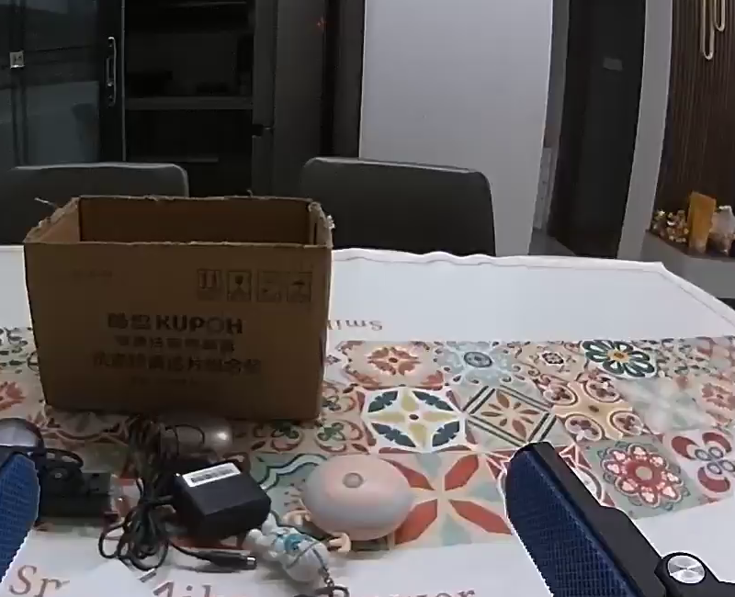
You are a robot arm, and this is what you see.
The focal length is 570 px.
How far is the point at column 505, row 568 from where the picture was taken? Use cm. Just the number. 32.4
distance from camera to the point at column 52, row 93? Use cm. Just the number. 149.6
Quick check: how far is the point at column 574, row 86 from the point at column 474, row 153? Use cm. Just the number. 235.6
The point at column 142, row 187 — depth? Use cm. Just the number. 86.6
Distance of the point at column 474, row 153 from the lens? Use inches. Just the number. 66.0
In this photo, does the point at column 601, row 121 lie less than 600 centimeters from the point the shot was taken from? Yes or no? Yes
